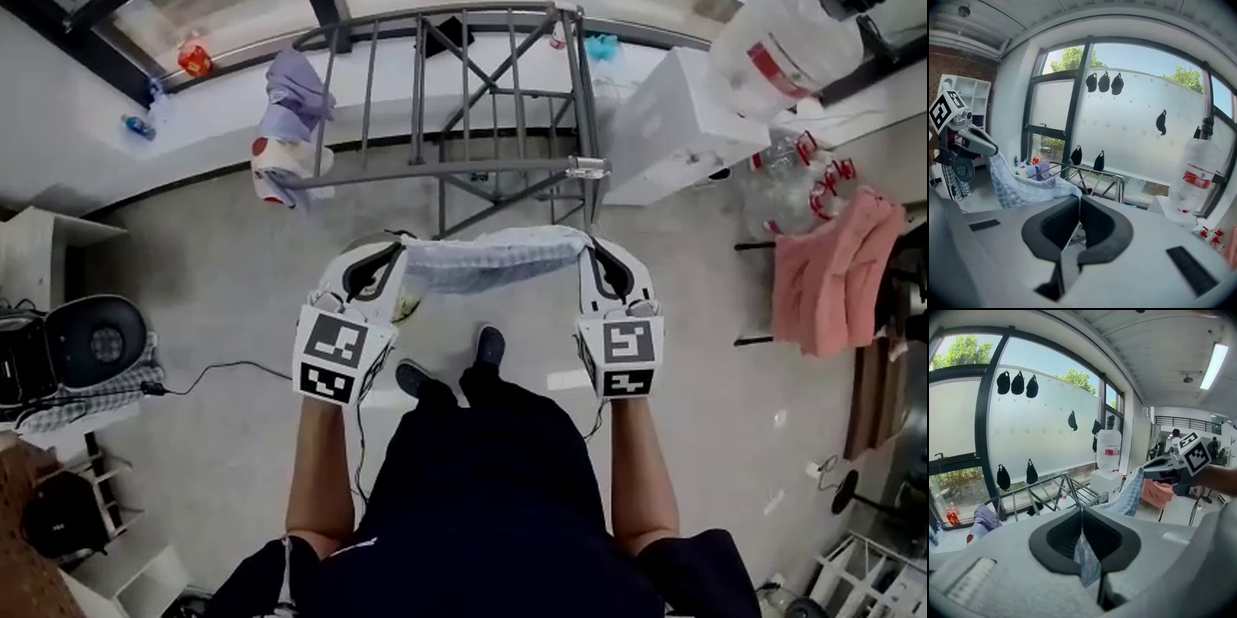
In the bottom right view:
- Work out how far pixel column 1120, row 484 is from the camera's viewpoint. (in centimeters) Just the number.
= 106.0
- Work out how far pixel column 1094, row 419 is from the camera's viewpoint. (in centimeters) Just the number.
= 150.5
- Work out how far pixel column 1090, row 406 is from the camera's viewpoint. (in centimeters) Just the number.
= 137.1
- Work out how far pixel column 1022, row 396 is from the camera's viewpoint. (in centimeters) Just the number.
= 69.4
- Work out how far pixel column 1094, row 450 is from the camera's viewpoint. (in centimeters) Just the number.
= 167.5
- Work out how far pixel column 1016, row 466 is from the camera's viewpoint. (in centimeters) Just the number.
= 84.0
